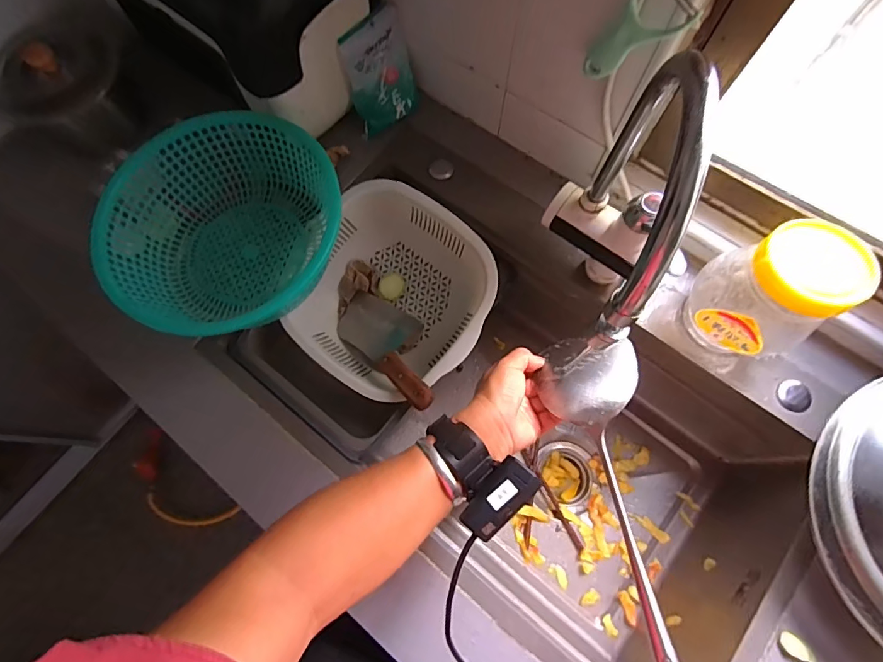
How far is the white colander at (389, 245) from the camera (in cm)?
63.1
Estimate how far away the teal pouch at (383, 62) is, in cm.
62.6
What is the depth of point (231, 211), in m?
0.51
